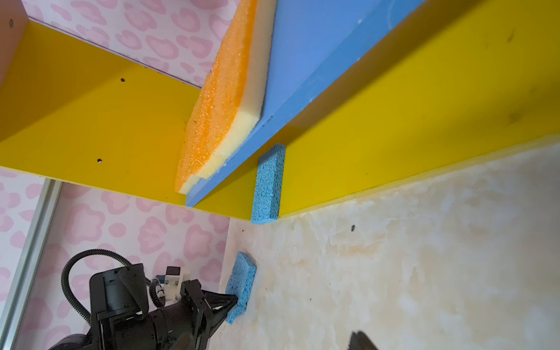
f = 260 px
Input: What is the true 3D distance from pixel <244, 64> to pixel <317, 50>?
(A) 67 millimeters
(B) 111 millimeters
(C) 40 millimeters
Output: A
Input: Give the depth of pixel <33, 0> relative to the camera.
(A) 317 millimeters
(B) 551 millimeters
(C) 958 millimeters
(D) 182 millimeters
Output: B
Input: Please compute the straight-line distance between pixel <33, 0> and pixel <87, 338>.
(A) 1356 millimeters
(B) 634 millimeters
Output: B
Input: pixel <527, 6> or pixel <87, 338> nearer to camera
(A) pixel <527, 6>
(B) pixel <87, 338>
Output: A
Input: Which one is more in the foreground, pixel <317, 50> or pixel <282, 279>?
(A) pixel <282, 279>
(B) pixel <317, 50>
Output: B
Input: Tell me: pixel <150, 104> or pixel <244, 64>, which is nearer the camera?
(A) pixel <244, 64>
(B) pixel <150, 104>
Output: A
Input: how far apart pixel <527, 6> and pixel <150, 104>
(A) 442 millimeters
(B) 850 millimeters
Output: A
